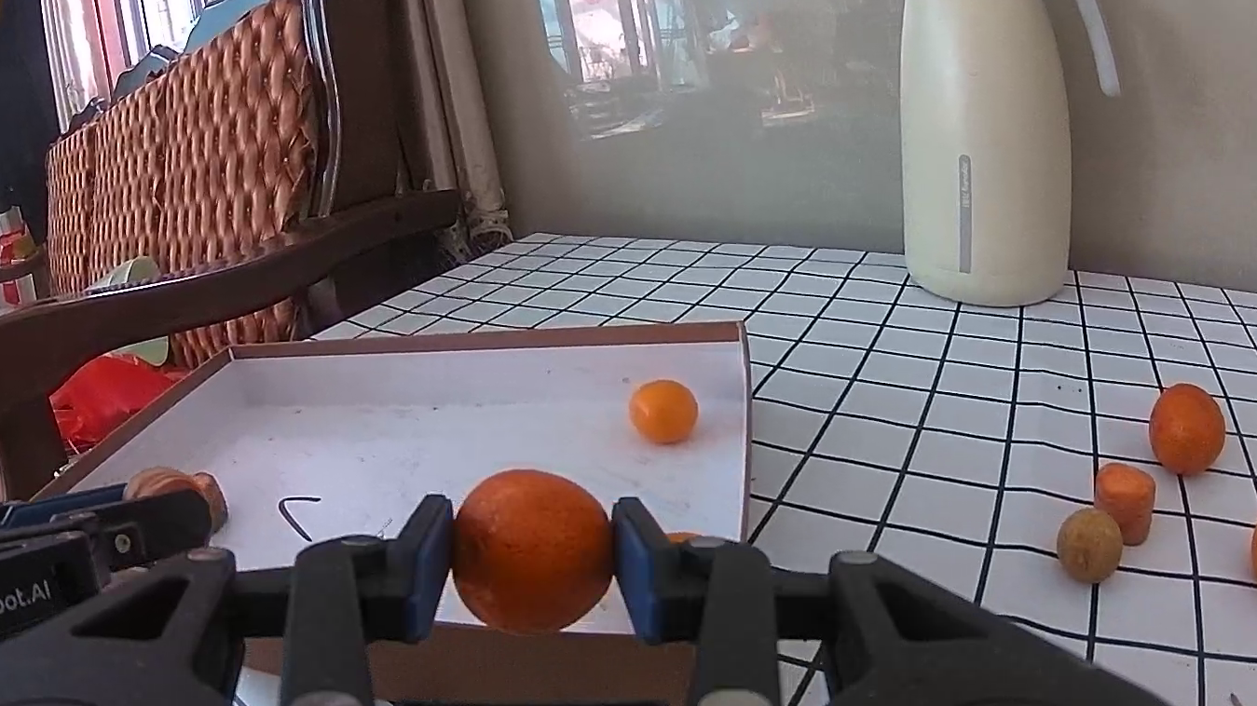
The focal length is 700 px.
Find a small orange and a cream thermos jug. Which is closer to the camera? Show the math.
Small orange: at (661, 411), depth ~ 32.2 cm
Cream thermos jug: at (987, 154), depth ~ 36.7 cm
Compare the depths: 32.2 < 36.7
Closer: small orange
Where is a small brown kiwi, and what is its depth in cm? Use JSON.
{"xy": [1090, 545], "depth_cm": 17.8}
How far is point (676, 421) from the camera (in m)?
0.322
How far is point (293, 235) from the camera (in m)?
0.666
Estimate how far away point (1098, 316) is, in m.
0.356
